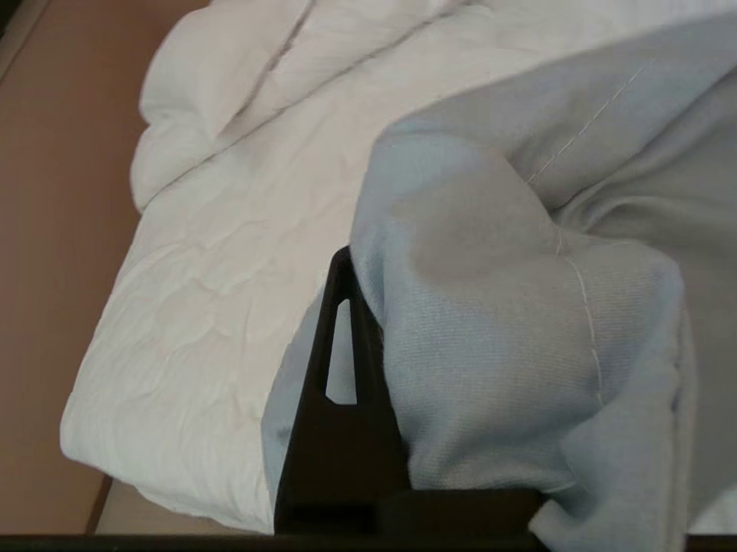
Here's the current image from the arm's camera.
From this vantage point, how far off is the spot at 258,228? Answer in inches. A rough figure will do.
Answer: 44 inches
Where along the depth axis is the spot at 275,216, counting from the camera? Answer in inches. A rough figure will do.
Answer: 43 inches
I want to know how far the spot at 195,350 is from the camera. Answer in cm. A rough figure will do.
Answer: 106 centimeters
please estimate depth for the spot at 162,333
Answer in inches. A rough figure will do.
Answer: 47 inches
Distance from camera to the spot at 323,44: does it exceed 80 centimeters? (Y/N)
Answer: Y
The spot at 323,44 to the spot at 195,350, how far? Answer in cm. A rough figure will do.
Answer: 76 centimeters
